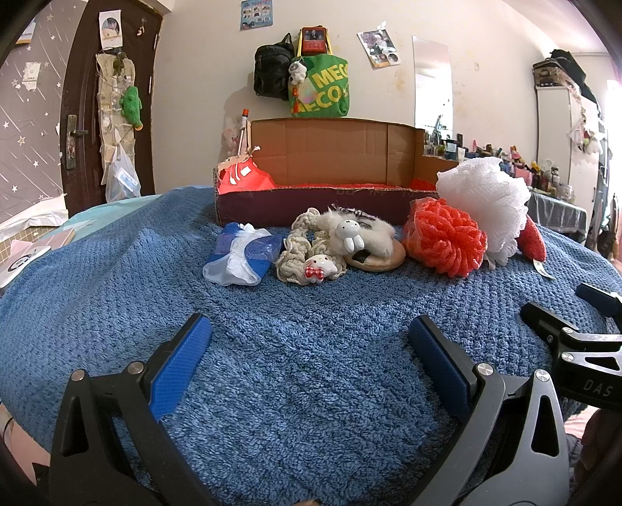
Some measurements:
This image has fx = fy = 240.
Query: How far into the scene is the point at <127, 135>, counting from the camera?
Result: Approx. 96.8cm
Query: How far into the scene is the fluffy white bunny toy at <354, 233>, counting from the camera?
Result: Approx. 15.6cm
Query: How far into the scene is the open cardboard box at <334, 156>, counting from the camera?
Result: Approx. 46.3cm
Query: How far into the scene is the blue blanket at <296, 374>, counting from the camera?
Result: Approx. 8.5cm
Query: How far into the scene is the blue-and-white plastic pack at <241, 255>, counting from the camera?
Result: Approx. 15.3cm
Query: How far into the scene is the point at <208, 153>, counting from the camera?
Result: Approx. 134.3cm
